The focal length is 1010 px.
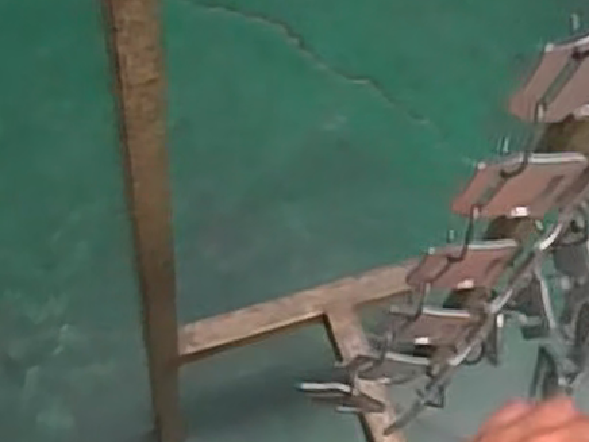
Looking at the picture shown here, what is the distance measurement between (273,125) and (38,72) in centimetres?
38.3

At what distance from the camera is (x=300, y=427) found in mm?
1311

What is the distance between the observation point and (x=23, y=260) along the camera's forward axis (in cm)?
138.2

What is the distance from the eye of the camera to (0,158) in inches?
59.15

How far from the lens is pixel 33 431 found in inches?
49.55

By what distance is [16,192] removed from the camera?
1.502 m

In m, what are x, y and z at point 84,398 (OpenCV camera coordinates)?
(-0.273, 0.230, 1.287)

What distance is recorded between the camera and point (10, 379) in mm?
1284

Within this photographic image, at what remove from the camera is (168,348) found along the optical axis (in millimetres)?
959

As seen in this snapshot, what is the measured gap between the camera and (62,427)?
4.147ft

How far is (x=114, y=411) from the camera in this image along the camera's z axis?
4.200 feet

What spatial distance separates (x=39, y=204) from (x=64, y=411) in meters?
0.374

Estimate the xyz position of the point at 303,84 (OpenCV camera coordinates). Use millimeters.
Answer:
(13, -215, 1606)

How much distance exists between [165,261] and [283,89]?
2.783ft

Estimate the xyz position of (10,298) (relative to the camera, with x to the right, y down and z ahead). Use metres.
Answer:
(-0.382, 0.103, 1.326)
